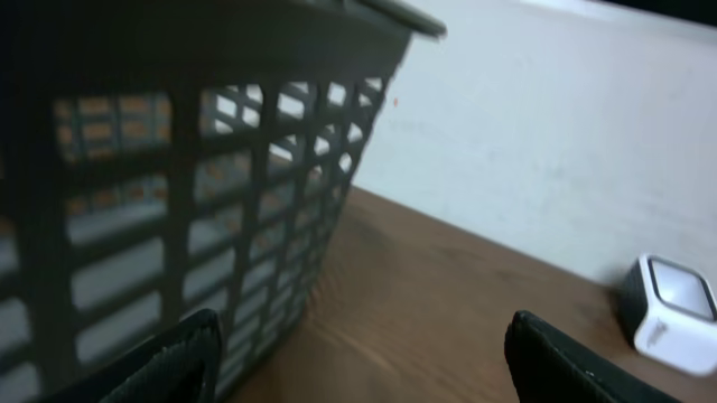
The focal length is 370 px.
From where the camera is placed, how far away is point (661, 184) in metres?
0.511

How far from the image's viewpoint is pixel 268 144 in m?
0.137

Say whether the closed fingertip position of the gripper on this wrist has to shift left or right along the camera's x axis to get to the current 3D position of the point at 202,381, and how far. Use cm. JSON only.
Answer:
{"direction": "left", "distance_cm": 3.8}

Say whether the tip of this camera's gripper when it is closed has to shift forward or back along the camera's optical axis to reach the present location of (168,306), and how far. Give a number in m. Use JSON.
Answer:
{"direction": "forward", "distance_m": 0.034}

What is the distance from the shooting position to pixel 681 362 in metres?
0.431

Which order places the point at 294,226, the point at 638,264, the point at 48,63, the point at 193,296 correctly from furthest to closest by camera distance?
the point at 638,264, the point at 294,226, the point at 193,296, the point at 48,63

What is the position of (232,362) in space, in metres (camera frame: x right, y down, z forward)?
(-0.078, 0.097, 0.220)

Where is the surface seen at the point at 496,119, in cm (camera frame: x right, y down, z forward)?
(20.9, -12.8, 56.1)

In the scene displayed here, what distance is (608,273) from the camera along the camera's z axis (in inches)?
22.72

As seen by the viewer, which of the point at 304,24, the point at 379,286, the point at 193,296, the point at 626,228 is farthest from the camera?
the point at 626,228

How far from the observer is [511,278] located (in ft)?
1.740

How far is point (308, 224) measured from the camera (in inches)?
8.53

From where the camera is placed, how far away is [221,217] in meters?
0.133

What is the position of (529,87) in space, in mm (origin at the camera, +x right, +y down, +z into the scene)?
(246, -167, 530)

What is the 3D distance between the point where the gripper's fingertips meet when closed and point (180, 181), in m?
0.066

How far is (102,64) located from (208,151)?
4.2 centimetres

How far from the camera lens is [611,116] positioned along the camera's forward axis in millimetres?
505

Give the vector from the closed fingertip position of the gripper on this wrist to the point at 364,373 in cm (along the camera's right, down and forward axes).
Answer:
(0.4, 11.9, 22.8)

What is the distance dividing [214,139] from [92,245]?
4.2 cm

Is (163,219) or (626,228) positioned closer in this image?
(163,219)

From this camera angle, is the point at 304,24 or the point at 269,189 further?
the point at 269,189

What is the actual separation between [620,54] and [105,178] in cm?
59.5

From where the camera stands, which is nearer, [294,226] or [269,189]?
[269,189]

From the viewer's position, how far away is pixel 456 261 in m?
0.534

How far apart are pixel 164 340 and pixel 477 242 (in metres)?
0.577

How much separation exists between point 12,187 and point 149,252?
4.5 cm

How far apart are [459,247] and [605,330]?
0.215 meters
